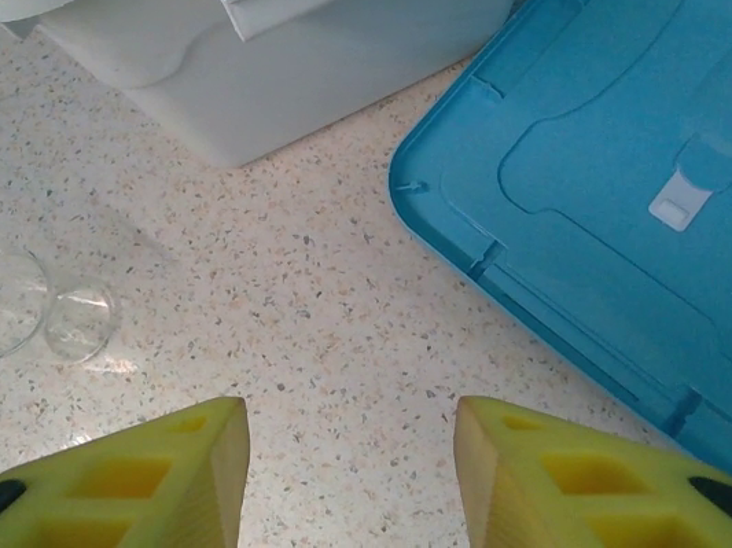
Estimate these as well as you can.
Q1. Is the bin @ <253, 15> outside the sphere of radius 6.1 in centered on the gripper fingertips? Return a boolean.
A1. false

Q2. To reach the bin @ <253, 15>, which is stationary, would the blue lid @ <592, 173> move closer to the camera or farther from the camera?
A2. closer

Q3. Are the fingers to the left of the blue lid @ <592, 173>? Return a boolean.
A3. true

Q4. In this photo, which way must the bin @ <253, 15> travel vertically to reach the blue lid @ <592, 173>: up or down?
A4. down

